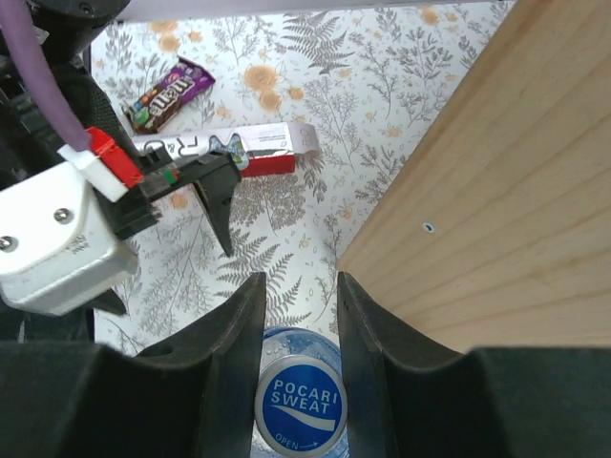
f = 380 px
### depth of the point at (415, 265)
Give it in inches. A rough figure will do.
Somewhere near 12 in.

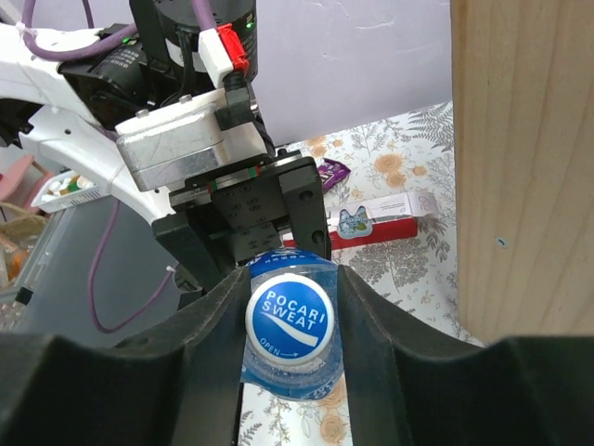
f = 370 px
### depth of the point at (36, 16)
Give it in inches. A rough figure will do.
Somewhere near 24 in.

